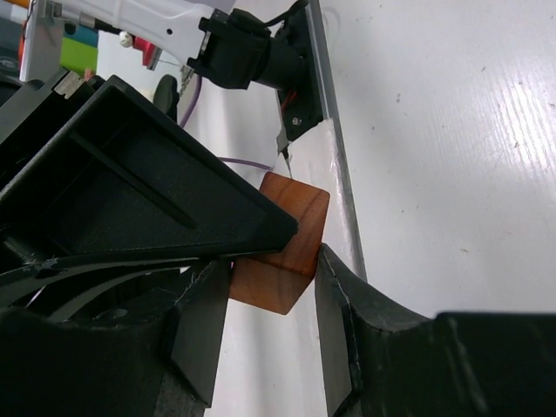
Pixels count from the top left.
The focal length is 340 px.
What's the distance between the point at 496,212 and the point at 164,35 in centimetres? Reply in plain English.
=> I'd say 37.8 centimetres.
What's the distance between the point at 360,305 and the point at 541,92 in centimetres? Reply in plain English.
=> I'd say 25.3 centimetres.
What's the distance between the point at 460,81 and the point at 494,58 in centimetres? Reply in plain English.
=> I'd say 2.9 centimetres.
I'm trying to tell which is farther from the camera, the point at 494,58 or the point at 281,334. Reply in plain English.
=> The point at 281,334 is the farther one.
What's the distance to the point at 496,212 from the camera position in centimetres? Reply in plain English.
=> About 25.6 centimetres.
